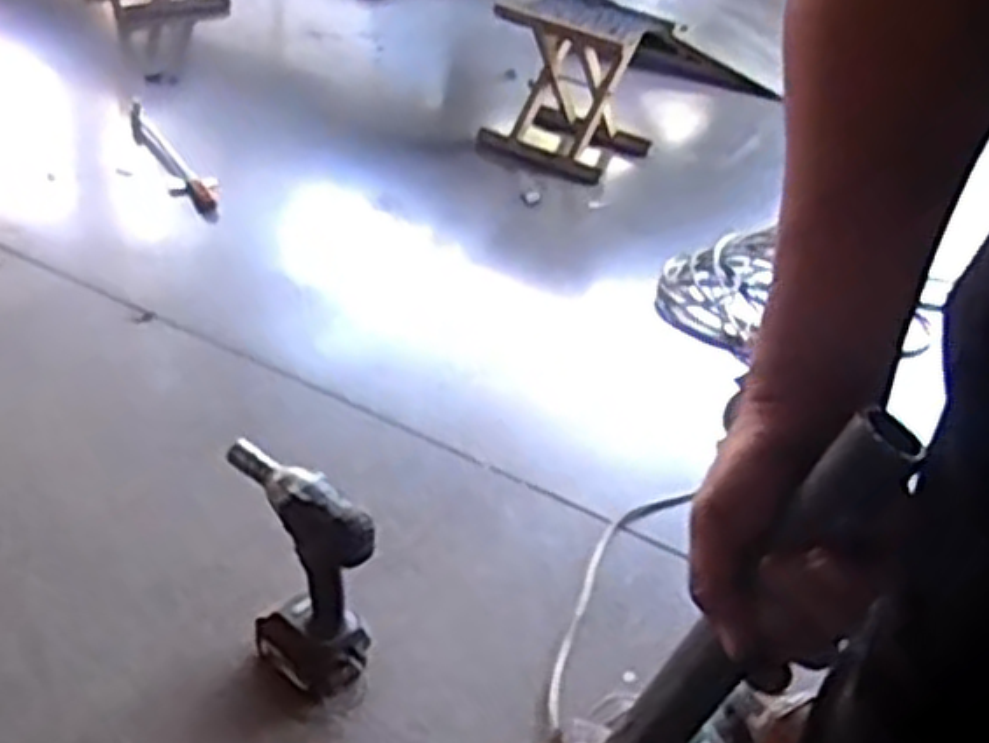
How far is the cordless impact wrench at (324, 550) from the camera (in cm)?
125.7
